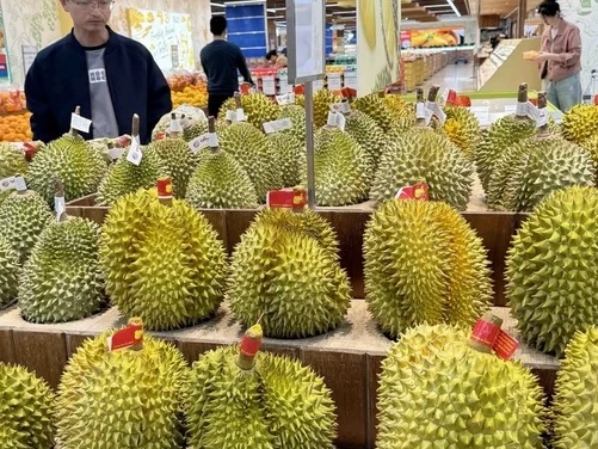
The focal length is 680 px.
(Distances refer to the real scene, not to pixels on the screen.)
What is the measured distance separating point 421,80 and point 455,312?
31.4ft

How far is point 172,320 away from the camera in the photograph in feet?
5.41

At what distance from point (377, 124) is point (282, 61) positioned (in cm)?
1318

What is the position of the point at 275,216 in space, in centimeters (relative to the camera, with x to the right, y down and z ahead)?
(-6, -2, 163)

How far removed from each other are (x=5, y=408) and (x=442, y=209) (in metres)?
1.08

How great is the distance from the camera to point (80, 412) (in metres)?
1.31

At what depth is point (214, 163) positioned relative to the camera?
2116 mm

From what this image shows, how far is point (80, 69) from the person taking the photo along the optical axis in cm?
384

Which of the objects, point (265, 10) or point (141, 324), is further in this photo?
point (265, 10)

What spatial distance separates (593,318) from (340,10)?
699 inches

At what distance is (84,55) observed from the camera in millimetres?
3857

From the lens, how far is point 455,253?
155 centimetres

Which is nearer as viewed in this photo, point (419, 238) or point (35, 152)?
point (419, 238)

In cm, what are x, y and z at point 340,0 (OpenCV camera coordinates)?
(82, -444, 1360)

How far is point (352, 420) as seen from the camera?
1573 millimetres

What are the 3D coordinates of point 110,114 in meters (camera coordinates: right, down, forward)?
(-1.12, -0.65, 3.98)

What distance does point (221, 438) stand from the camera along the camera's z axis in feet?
4.09

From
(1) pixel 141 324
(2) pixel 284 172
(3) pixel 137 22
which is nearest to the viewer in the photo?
(1) pixel 141 324

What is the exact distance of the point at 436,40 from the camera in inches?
571

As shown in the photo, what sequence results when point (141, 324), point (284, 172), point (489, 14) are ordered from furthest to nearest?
point (489, 14), point (284, 172), point (141, 324)

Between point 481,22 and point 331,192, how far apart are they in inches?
1178

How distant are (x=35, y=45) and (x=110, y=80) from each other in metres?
8.67
